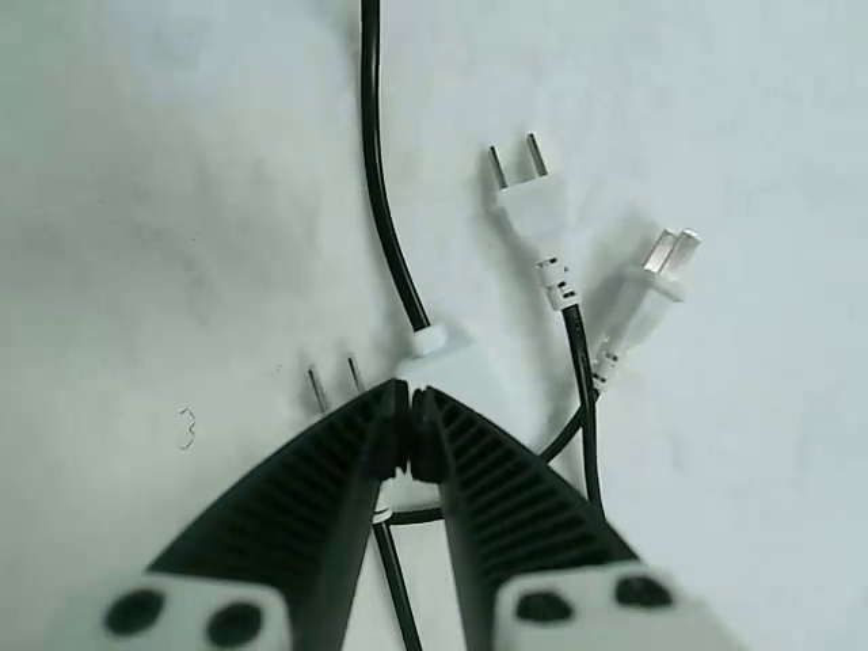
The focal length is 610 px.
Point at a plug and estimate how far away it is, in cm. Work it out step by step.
Position in the image: (653, 288)
Edge pixels: (597, 351), (697, 236)
Size in the image = sqrt((697 - 597)^2 + (351 - 236)^2) = 152 px
Physical size: about 4.8 cm
Distance from the camera = focal length * physical size / size in the image = 610 * 4.8 / 152 = 19.3 cm
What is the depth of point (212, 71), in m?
0.184
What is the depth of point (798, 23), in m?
0.195
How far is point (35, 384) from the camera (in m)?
0.190
